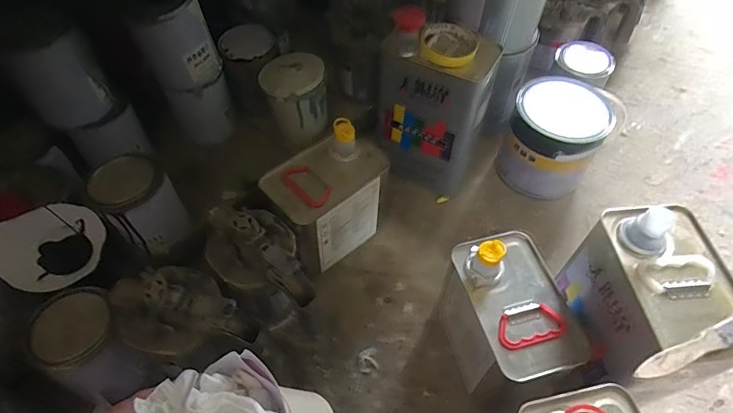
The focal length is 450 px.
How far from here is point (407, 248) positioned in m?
0.762

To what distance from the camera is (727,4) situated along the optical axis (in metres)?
1.237

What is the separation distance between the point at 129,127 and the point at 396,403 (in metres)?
0.610

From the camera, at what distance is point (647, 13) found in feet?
3.942

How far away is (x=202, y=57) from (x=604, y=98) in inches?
26.50

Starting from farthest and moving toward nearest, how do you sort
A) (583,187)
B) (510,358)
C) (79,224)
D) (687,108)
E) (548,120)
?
(687,108) > (583,187) > (548,120) > (79,224) > (510,358)

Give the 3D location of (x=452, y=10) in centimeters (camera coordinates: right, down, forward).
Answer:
(14.2, -32.6, 75.0)

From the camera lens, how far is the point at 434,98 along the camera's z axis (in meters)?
0.682

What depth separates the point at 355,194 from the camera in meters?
0.646

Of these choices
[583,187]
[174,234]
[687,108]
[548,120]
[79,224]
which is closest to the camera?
[79,224]

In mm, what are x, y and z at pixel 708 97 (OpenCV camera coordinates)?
(759, -243, 1003)

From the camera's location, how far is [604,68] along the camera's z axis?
85.8 centimetres

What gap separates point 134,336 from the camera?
51.3 centimetres

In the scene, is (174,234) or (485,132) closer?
(174,234)

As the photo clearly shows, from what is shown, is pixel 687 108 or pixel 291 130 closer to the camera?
pixel 291 130

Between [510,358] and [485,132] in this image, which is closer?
[510,358]

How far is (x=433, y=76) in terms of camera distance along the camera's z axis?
0.659 meters

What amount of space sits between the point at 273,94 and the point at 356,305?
1.188 ft

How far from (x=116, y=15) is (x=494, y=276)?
75.0cm

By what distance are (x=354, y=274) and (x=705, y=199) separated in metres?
0.662

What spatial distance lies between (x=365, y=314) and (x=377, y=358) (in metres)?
0.069

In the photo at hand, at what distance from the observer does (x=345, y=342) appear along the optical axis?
66.3cm

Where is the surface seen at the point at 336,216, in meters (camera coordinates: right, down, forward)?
(-0.042, 0.014, 0.640)
